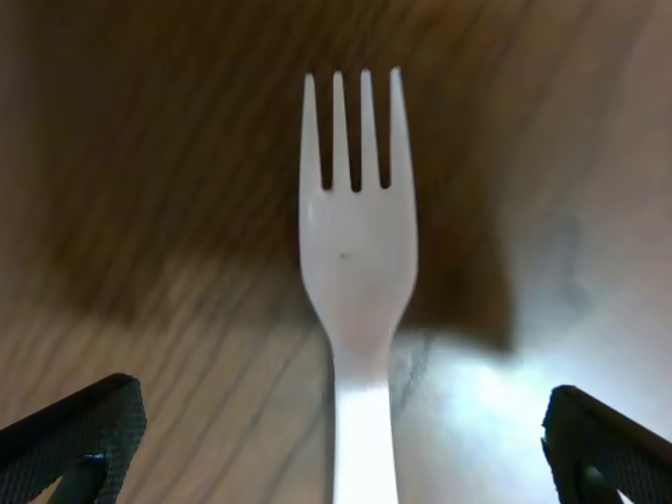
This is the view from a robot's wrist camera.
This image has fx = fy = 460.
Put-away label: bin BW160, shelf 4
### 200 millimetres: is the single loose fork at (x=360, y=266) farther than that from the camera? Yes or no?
no

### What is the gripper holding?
Nothing

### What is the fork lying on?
A brown wood-grain surface

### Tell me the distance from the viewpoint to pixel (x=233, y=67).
From the lens, pixel (x=233, y=67) is about 92 millimetres away.

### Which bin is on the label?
The label says bin BW160.

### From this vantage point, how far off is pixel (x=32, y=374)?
The estimated depth of pixel (x=32, y=374) from the camera is 117 millimetres.

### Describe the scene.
A pale, four-tined fork lies on a brown wood-grain surface, with its tines pointing toward the top of the photo. Two black gripper fingers are visible at the lower left and lower right edges. The background is blurry, with a dark shadow around the fork's head and a bright reflection at the lower right.

